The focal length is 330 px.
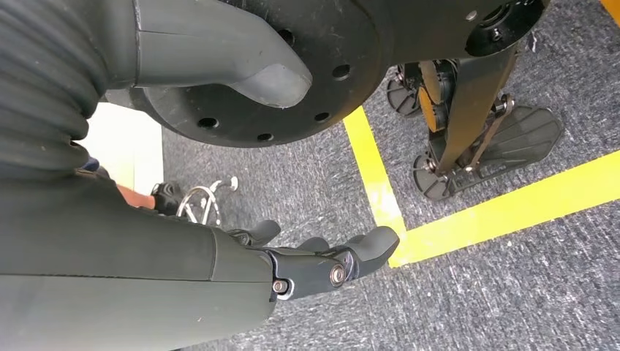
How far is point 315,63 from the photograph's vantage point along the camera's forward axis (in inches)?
5.55

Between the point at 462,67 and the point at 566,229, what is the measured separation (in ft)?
1.457

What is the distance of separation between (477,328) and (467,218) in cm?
21.2

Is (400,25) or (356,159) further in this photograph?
(356,159)

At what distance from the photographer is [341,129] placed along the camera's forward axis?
891 mm

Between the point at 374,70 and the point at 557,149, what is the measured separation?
0.574 meters

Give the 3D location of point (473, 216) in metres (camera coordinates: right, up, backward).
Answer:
(0.328, -0.084, -0.652)

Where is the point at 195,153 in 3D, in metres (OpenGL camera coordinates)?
(-0.487, 0.086, -1.393)

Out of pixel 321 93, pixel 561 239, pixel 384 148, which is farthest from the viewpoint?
pixel 384 148

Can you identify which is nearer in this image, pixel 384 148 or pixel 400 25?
pixel 400 25

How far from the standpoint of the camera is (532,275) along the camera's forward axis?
22.69 inches

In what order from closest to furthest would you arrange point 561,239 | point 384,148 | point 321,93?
1. point 321,93
2. point 561,239
3. point 384,148

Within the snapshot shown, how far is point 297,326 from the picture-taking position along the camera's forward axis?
93.1 centimetres

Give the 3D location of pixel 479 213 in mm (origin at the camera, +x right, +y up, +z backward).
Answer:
(338, -79, -644)

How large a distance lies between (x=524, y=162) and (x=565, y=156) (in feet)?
0.199

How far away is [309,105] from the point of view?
0.166m

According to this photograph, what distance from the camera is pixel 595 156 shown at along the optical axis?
0.534m

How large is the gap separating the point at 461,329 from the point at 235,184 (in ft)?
2.651

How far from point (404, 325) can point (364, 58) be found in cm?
71.8

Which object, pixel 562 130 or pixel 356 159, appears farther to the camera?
pixel 356 159

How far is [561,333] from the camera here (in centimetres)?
54.0

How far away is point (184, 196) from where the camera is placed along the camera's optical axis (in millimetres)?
1395

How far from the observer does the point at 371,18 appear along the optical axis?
0.133m
